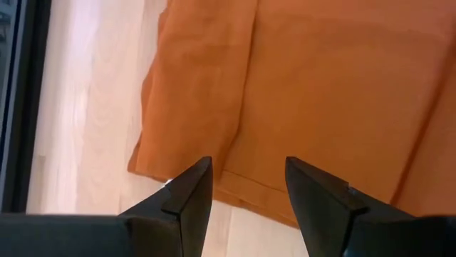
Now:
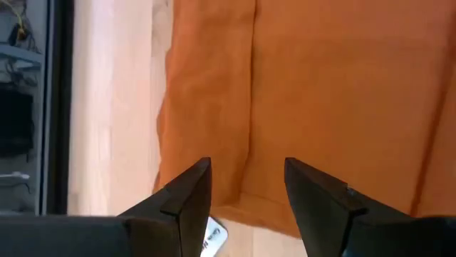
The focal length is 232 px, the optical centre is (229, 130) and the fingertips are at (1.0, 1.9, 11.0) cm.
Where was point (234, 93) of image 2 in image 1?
[229, 64]
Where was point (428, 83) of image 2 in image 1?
[427, 76]
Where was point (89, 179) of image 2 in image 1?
[59, 143]
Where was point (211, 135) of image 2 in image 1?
[201, 106]
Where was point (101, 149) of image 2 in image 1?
[76, 110]
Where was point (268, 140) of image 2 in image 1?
[260, 119]
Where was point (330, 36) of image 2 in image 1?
[337, 19]
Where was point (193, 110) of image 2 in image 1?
[184, 76]
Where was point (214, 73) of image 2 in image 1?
[211, 42]
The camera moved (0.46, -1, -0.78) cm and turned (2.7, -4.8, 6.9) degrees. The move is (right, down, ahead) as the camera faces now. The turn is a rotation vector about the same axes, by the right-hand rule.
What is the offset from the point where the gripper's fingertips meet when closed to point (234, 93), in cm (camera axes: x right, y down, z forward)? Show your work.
Match in image 1: (229, 64)
Lens distortion: small
With the camera's turn undone = (229, 64) rotated by (-2.7, 4.8, -6.9) degrees = (241, 75)
Parallax in y = 75 - 93 = -18 px
Pixels from centre = 75 - 130 = -55 px
Depth = (focal length · move down - pixels from centre · move ahead) / parallax = (232 · (-1) - (-55) · (-0.78)) / (-18) = (-232 - 42.9) / (-18) = -274.9 / (-18) = 15.3 cm
Right of the camera = (x - centre x) · depth / focal length = (234 - 229) · 15.3 / 232 = 0.3 cm
Down from the camera = (y - centre y) · depth / focal length = (93 - 130) · 15.3 / 232 = -2.4 cm
Offset = (right, down, depth) - fingertips = (0.3, -2.4, 15.3) - (1.0, 1.9, 11.0) = (-0.7, -4.3, 4.3) cm
Between the fingers? no
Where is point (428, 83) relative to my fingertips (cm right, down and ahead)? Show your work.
Match in image 1: (427, 76)
Lens distortion: small
With the camera's turn undone = (427, 76) rotated by (-2.7, 4.8, -6.9) degrees = (452, 58)
Parallax in y = 58 - 83 = -25 px
Pixels from centre = 58 - 130 = -72 px
Depth = (focal length · move down - pixels from centre · move ahead) / parallax = (232 · (-1) - (-72) · (-0.78)) / (-25) = (-232 - 56.16) / (-25) = -288.16 / (-25) = 11.5 cm
Right of the camera ≈ 10.0 cm
Down from the camera ≈ -2.4 cm
Offset = (right, down, depth) - fingertips = (10.0, -2.4, 11.5) - (1.0, 1.9, 11.0) = (9.0, -4.3, 0.5) cm
Between the fingers? no
